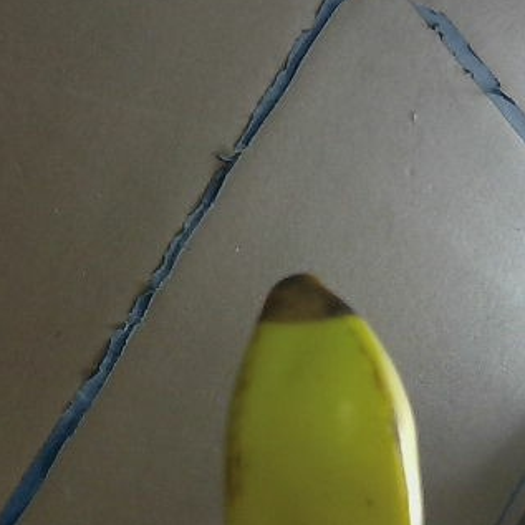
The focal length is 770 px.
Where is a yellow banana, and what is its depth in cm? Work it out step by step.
Location: (322, 467)
Opposite edges: (227, 443), (416, 443)
Size in pixels = 416 - 227 = 189 px
Real size: about 4.7 cm
Distance from the camera = focal length * real size / size in pixels = 770 * 4.7 / 189 = 19.1 cm
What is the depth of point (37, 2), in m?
0.25
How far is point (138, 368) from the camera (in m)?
0.32
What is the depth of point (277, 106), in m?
0.32
